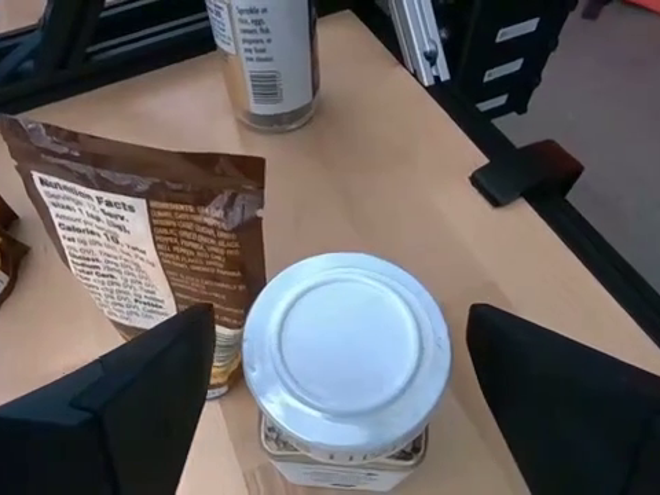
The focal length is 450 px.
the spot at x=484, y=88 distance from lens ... 47 centimetres
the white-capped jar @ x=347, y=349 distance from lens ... 9 centimetres
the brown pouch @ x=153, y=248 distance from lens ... 13 centimetres
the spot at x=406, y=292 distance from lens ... 10 centimetres
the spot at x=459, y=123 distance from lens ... 28 centimetres
